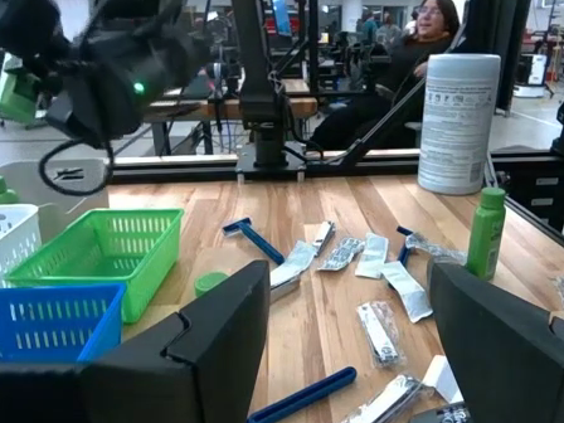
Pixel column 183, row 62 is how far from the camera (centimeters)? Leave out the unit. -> 41.5
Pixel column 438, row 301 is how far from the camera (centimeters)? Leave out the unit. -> 9.9
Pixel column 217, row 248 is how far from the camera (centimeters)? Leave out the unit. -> 51.4
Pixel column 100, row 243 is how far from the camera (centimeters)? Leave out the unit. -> 50.0
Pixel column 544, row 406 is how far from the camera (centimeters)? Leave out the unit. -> 6.0
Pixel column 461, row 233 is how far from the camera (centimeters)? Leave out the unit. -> 51.1
